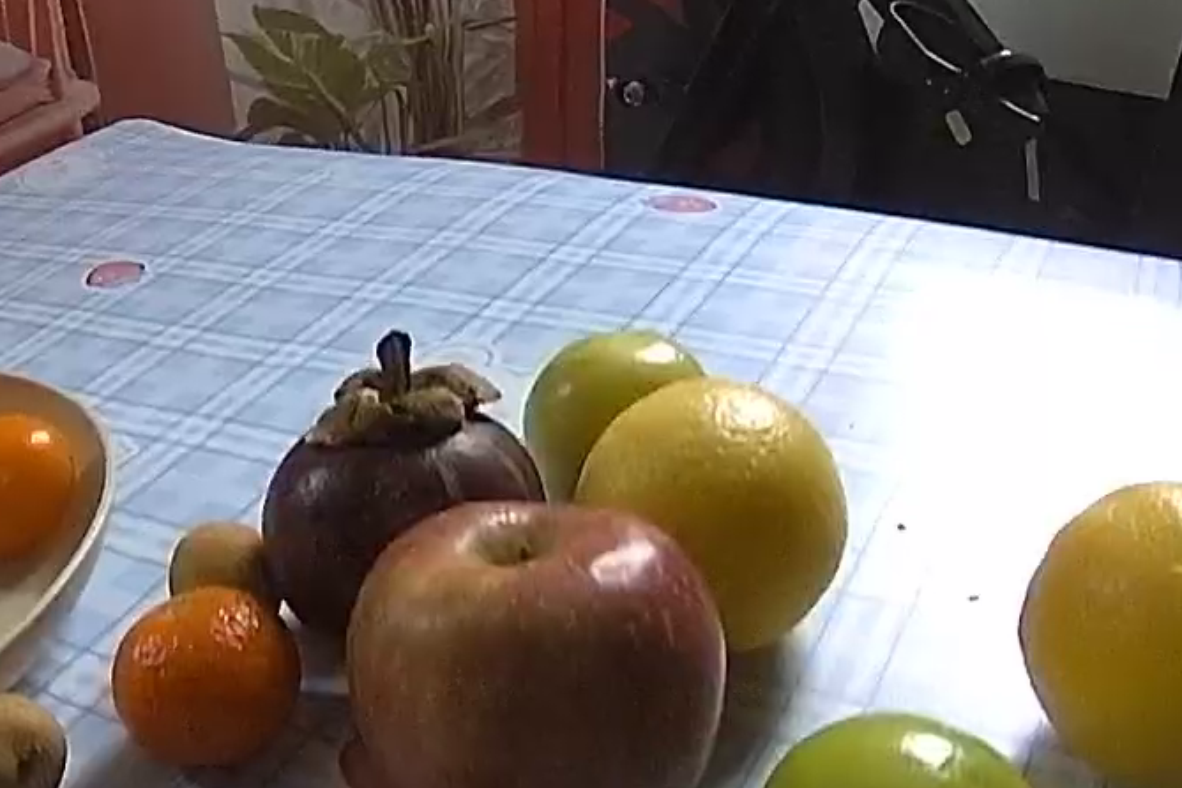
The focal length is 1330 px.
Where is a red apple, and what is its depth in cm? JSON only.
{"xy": [536, 666], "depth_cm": 20.3}
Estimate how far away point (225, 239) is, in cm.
52.4
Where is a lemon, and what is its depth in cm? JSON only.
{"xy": [1174, 638], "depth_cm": 19.8}
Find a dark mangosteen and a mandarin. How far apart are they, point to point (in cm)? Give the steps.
Dark mangosteen: at (403, 483), depth: about 25.9 cm
Mandarin: at (207, 672), depth: about 25.1 cm
Gap across the image: about 5.2 cm
Depth gap = 25.9 - 25.1 = 0.8 cm
Distance = sqrt(gap across the image^2 + depth gap^2) = sqrt(5.2^2 + 0.8^2) = 5.3 cm
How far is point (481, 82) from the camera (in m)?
1.169
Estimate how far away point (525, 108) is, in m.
1.207
